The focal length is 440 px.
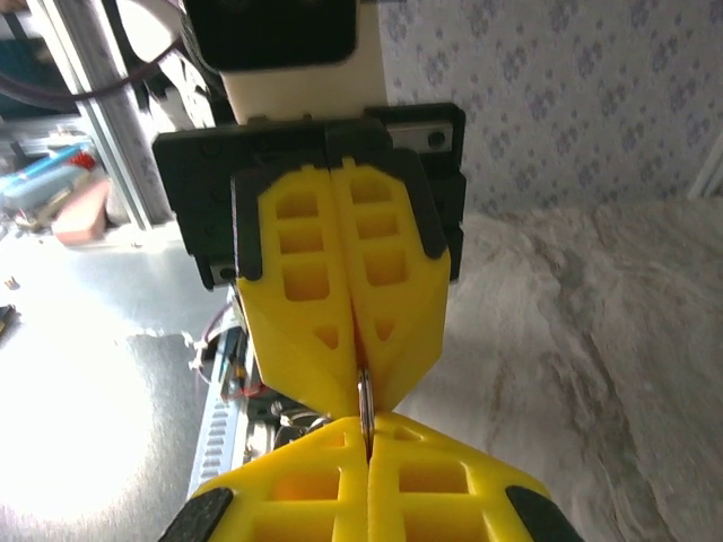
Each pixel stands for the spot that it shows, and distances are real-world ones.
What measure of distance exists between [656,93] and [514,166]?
241 millimetres

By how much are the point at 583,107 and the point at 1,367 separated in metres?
0.904

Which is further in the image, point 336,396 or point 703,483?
point 703,483

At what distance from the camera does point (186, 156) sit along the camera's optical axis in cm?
13.1

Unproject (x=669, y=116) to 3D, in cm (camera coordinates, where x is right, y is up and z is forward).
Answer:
(51.1, 25.8, 72.8)

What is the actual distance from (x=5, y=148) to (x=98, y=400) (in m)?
0.842

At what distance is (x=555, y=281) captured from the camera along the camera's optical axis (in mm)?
620

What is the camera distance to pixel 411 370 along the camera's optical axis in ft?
0.331

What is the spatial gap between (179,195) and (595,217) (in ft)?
2.447

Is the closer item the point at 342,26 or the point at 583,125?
the point at 342,26

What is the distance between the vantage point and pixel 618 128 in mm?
734

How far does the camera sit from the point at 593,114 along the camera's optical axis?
2.338 ft

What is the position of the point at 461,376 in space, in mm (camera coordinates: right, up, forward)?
(113, -121, 507)

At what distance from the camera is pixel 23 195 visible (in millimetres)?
760

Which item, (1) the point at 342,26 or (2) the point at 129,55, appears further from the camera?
(2) the point at 129,55

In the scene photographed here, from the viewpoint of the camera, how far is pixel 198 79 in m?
0.272

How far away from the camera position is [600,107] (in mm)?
707

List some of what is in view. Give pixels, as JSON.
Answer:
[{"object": "keyring", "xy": [364, 395]}]
